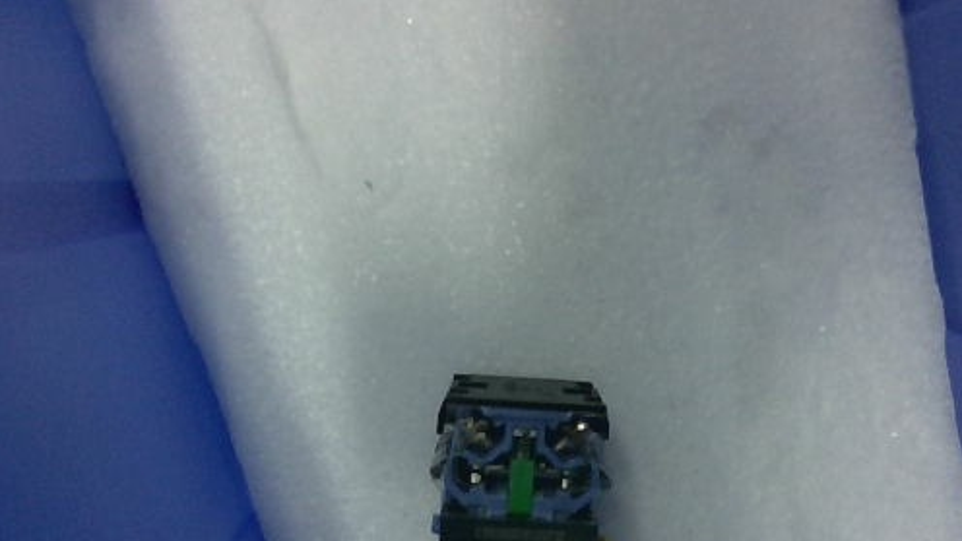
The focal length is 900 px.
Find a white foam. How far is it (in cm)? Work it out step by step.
Location: (596, 142)
Opposite edges: (226, 407), (936, 290)
Apparent span = √((936 − 226)² + (407 − 290)²) = 720 px
Physical span ≈ 16.9 cm
Depth = focal length × physical span ÷ apparent span = 900 × 16.9 ÷ 720 = 21.1 cm
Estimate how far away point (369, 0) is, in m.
0.197
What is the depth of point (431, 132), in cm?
20.1
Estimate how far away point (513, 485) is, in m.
0.192
